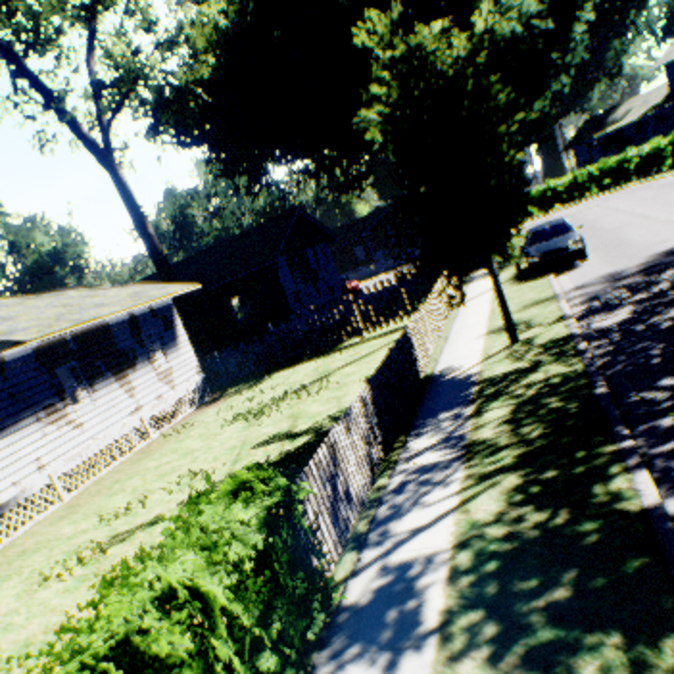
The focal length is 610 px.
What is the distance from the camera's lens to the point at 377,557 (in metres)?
7.07

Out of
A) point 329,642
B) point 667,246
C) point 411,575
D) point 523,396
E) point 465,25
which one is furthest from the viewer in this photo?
point 465,25

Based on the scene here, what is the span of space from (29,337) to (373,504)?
11.7 metres

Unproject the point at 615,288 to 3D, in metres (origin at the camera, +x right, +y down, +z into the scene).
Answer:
(7.21, -1.04, 17.56)

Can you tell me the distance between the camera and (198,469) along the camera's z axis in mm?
14708

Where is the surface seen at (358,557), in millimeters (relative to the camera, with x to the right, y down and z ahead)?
(254, 2719, 7223)

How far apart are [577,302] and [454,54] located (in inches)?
283

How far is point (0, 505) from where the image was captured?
14.4 m

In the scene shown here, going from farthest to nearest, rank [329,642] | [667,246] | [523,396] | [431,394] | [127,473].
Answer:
[667,246], [127,473], [431,394], [523,396], [329,642]

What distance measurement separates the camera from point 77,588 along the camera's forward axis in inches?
379

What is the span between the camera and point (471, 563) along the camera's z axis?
20.6 feet

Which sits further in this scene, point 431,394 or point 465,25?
point 465,25

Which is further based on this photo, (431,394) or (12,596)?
(431,394)

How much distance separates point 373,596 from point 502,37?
37.0 ft

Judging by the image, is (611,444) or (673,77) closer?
(611,444)

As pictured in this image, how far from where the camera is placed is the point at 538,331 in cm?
1552

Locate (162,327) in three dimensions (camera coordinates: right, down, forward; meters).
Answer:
(-6.97, -0.26, 24.14)

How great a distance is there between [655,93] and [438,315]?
199 ft

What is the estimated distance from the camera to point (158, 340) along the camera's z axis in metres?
23.5

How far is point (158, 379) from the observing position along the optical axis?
22.7 metres

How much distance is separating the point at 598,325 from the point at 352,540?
915cm

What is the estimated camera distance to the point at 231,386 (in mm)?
27093

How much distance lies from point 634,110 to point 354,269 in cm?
3192
